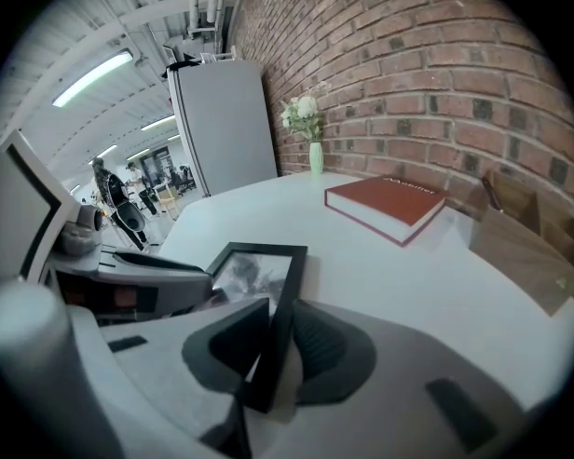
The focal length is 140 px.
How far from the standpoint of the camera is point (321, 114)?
0.47 metres

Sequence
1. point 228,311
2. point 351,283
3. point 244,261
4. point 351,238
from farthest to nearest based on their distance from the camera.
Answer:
point 351,238 > point 244,261 > point 351,283 > point 228,311

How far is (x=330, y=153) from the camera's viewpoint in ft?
1.74

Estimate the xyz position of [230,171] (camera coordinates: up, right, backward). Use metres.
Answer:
(0.364, -0.351, -0.811)

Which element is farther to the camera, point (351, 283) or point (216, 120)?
point (216, 120)

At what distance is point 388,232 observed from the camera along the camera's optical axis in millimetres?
171

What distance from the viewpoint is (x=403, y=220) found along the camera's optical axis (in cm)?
14.9

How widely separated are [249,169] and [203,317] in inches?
36.46

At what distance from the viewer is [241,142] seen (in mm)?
760

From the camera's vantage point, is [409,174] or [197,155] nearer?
[409,174]

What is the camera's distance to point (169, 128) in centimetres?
270.9

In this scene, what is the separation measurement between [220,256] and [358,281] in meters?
0.17

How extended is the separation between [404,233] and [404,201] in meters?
0.08

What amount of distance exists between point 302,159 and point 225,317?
2.617ft

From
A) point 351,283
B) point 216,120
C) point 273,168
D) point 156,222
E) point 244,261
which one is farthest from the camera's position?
point 156,222

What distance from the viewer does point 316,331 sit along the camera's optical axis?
0.08m

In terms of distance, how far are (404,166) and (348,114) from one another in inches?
9.90

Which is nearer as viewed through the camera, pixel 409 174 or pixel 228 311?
pixel 228 311

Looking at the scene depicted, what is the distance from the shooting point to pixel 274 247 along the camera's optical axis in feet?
0.56

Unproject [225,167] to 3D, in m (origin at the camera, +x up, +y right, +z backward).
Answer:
(0.386, -0.379, -0.784)

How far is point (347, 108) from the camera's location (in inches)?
14.49

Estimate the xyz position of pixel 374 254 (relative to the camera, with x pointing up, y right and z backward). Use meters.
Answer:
(-0.031, 0.107, -0.156)

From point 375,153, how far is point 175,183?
5025mm
